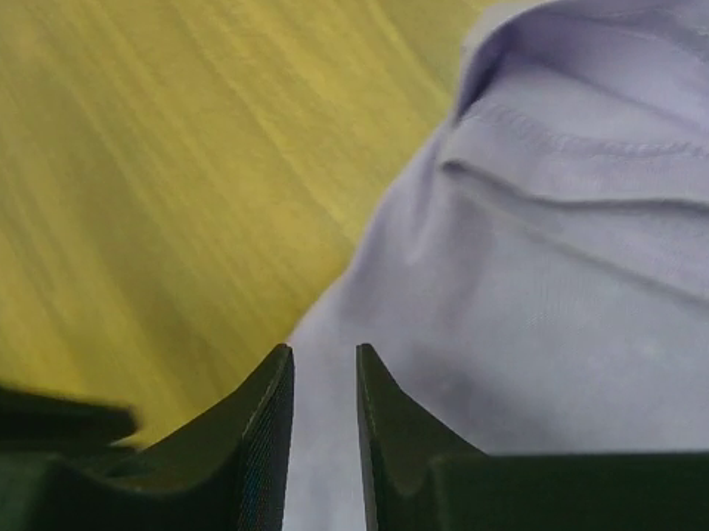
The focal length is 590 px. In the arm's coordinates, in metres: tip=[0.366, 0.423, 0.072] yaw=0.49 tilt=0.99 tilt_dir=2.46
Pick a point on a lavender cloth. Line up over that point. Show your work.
Lavender cloth: at (607, 291)
Going straight down, the gripper lands at: (396, 342)
Gap right in the picture ≈ 0.063 m
Gap up in the picture ≈ 0.015 m
Picture right, in the arm's axes = (cos(yaw), sin(yaw)) = (cos(0.49), sin(0.49)) = (0.882, 0.471)
Picture up, in the arm's axes = (-sin(yaw), cos(yaw)) = (-0.471, 0.882)
Move = gap right · picture right + gap up · picture up = 0.063 · (0.882, 0.471) + 0.015 · (-0.471, 0.882) = (0.049, 0.043) m
Target = tip + move = (0.366, 0.423) + (0.049, 0.043) = (0.415, 0.466) m
Distance to move = √(0.049² + 0.043²) = 0.065 m
Already lined up (within 0.02 m)? 0.065 ≥ 0.02, so no
